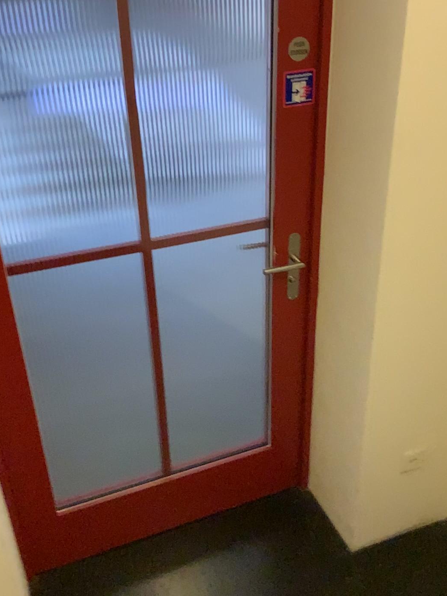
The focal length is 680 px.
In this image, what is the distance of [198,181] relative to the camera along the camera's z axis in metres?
3.26

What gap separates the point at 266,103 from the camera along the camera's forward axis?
223 cm

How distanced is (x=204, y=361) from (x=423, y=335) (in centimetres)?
151

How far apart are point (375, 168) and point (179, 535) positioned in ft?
4.80

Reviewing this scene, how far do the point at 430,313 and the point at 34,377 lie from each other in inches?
76.8

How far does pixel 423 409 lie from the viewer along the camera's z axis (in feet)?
6.95

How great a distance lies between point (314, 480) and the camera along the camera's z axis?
7.89 feet

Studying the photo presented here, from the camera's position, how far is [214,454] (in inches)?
96.8

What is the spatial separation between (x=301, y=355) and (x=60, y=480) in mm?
1068

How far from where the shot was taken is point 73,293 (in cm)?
382

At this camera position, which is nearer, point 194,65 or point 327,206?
point 327,206

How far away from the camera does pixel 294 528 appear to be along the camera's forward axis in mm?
2431

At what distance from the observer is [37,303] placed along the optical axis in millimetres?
3749

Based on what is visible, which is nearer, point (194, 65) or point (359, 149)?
point (359, 149)

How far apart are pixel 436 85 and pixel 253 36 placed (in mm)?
1295

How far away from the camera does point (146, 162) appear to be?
10.9ft

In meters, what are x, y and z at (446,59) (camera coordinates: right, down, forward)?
(0.50, -0.54, 1.50)

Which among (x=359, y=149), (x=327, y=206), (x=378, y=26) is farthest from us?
(x=327, y=206)

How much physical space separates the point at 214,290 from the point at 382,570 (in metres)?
1.60

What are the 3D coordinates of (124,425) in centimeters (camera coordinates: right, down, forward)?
(-42, 54, 293)

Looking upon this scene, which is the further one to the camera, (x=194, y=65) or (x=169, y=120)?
(x=169, y=120)

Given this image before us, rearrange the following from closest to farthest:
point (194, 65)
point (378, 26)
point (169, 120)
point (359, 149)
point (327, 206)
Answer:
point (378, 26), point (359, 149), point (327, 206), point (194, 65), point (169, 120)

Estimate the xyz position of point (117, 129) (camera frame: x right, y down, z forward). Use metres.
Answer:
(-0.55, -0.88, 3.56)
